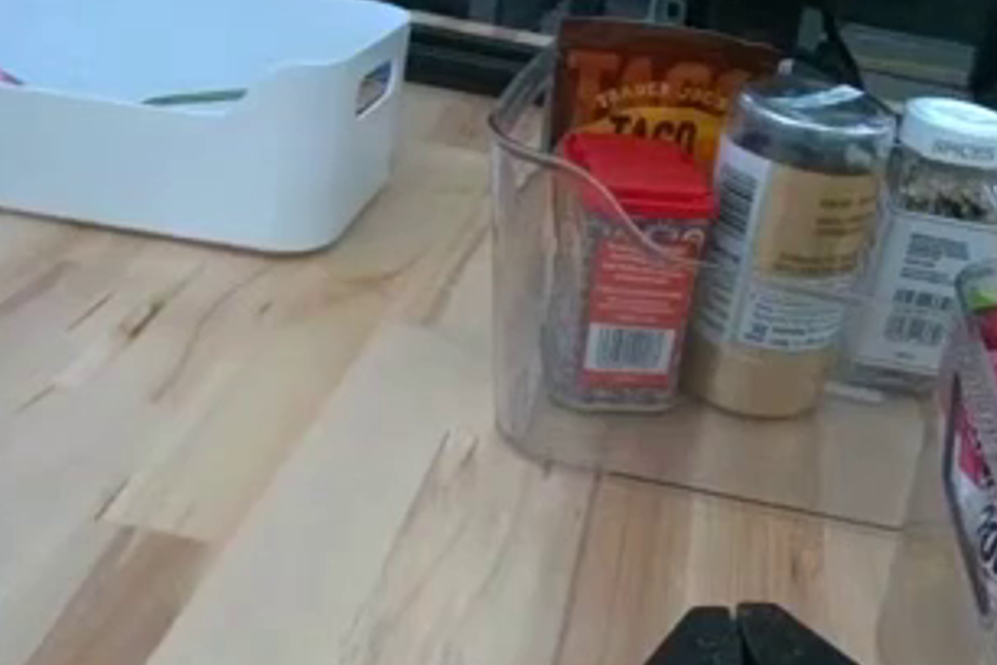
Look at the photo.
**Question:** Suppose a camera move to centre the small brown packet at pixel (653, 79) is too large. Which side of centre will the small brown packet at pixel (653, 79) end up on, left or right? Format: JSON
**Answer:** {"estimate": "left"}

**Question:** In the camera's view, which way would the spice jar at pixel (806, 145) need to slide to line up with the small brown packet at pixel (653, 79): left or right? Format: JSON
**Answer:** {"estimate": "left"}

